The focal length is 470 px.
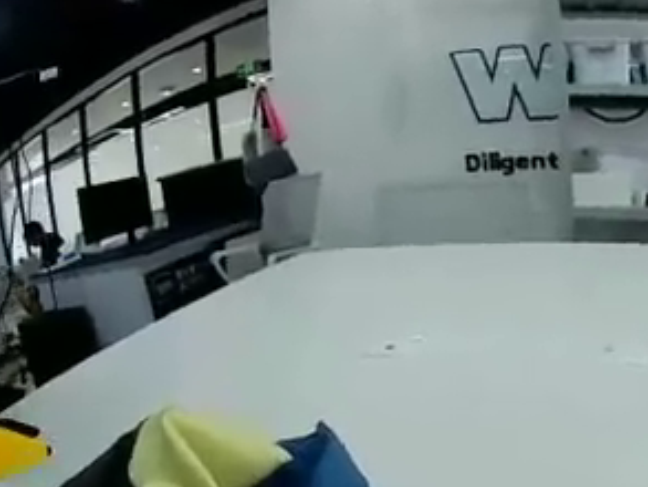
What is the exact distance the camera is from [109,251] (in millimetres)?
2573

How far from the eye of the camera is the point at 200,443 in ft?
0.86

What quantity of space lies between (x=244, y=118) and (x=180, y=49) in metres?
1.05

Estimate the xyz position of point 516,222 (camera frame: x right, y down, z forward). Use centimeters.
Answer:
(48.5, -6.4, 112.4)

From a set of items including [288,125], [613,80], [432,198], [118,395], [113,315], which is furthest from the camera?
[288,125]

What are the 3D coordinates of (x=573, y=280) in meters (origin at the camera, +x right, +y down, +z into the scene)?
(0.379, 0.047, 0.640)

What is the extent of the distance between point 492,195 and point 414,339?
29.94 inches

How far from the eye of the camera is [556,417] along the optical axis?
0.30 meters

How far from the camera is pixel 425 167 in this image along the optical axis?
2670 mm

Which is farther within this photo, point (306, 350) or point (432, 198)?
point (432, 198)

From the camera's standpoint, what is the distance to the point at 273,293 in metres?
0.84

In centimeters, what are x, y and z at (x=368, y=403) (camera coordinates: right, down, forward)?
(3.5, 13.6, 37.9)

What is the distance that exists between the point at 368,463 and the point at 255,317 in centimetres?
44.0

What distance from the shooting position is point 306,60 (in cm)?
270.9

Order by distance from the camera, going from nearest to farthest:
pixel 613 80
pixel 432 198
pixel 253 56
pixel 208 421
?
pixel 208 421 < pixel 432 198 < pixel 613 80 < pixel 253 56

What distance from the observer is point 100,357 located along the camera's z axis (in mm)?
651

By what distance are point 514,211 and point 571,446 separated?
0.95 meters

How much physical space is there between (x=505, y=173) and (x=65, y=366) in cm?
267.7

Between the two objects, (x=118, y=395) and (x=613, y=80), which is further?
(x=613, y=80)

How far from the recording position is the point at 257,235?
2.64 meters

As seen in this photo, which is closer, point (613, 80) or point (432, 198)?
point (432, 198)

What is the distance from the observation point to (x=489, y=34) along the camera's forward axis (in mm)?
2398

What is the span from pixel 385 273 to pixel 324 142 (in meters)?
2.02
